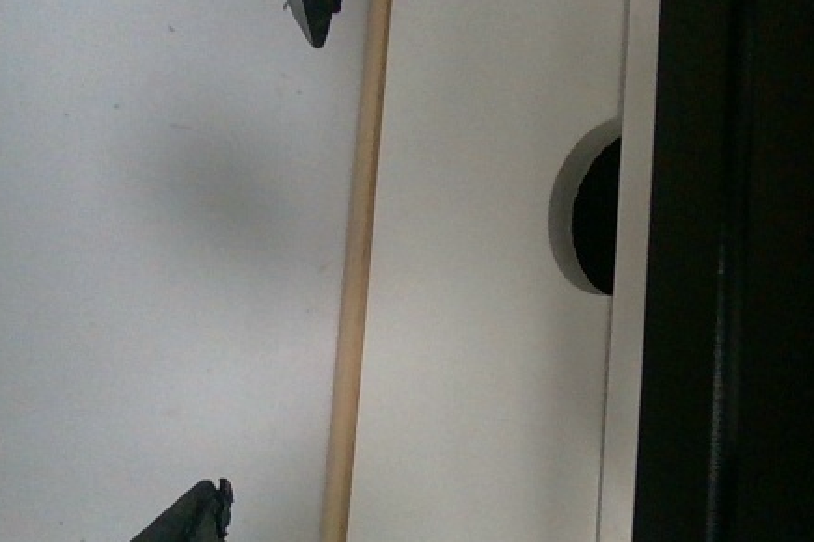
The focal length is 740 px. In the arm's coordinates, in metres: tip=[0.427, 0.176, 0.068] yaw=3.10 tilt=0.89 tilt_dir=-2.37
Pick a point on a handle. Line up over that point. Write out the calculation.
Handle: at (755, 330)
Going straight down, the gripper lands at: (126, 419)
Gap right in the image ≈ 0.028 m
Gap up in the image ≈ 0.022 m
Image right, in the arm's axes = (cos(yaw), sin(yaw)) = (cos(3.10), sin(3.10)) = (-0.999, 0.042)
Image up, in the arm's axes = (-sin(yaw), cos(yaw)) = (-0.042, -0.999)
Move = gap right * image right + gap up * image up = 0.028 * (-0.999, 0.042) + 0.022 * (-0.042, -0.999) = (-0.029, -0.021) m
Target = tip + move = (0.427, 0.176) + (-0.029, -0.021) = (0.398, 0.155) m
Distance to move = sqrt((-0.029)^2 + (-0.021)^2) = 0.036 m
Lined up before moving (within 0.02 m)? 0.036 >= 0.02, so no
